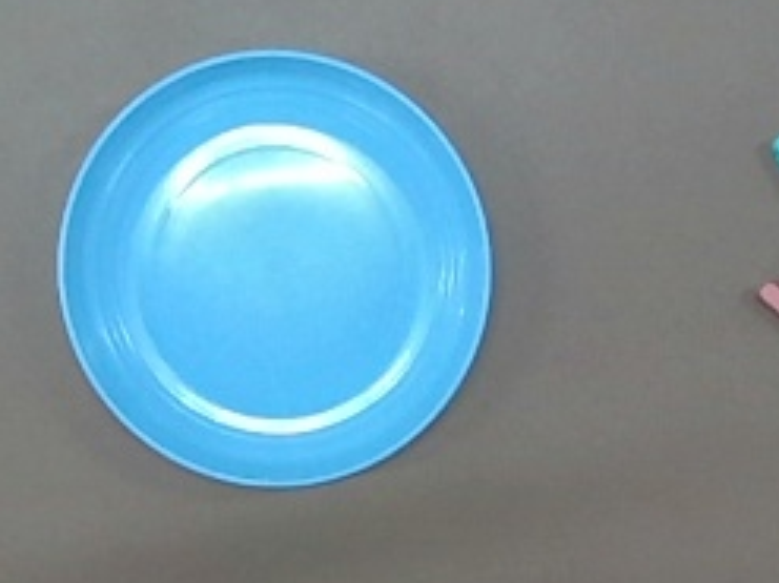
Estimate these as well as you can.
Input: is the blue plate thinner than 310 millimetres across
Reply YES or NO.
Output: YES
